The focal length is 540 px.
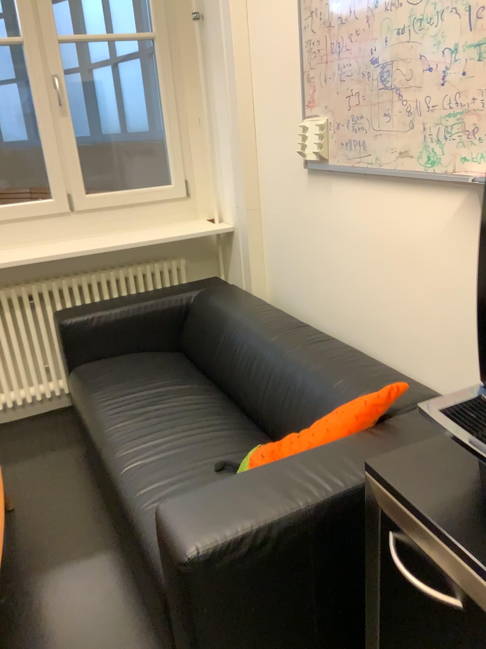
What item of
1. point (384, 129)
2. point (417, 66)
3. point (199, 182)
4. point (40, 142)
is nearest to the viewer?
point (417, 66)

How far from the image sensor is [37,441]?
266 centimetres

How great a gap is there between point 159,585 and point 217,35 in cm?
225

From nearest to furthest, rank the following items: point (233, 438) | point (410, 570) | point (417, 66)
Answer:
point (410, 570) < point (417, 66) < point (233, 438)

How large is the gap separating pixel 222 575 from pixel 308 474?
29 cm

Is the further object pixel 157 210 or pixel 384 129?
pixel 157 210

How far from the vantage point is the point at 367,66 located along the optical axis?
4.98ft

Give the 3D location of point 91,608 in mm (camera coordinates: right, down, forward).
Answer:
(-476, 918, 1706)

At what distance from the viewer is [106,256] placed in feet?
8.86

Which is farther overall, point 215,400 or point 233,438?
point 215,400

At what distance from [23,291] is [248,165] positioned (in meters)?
1.23

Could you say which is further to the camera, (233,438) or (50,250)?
(50,250)

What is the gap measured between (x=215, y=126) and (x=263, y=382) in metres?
1.45

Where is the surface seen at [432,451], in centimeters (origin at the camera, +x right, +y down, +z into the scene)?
(30, 21, 85)

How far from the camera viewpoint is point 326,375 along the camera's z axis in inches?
66.9

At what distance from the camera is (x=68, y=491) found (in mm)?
2256

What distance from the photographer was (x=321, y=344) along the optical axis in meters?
1.90

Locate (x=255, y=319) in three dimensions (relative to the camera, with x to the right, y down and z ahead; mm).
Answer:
(56, 8, 2195)

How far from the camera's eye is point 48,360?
2.70m

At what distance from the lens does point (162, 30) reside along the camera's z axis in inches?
107

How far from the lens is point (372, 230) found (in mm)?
1683

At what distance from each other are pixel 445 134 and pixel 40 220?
6.78ft

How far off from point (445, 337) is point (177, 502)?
83 cm
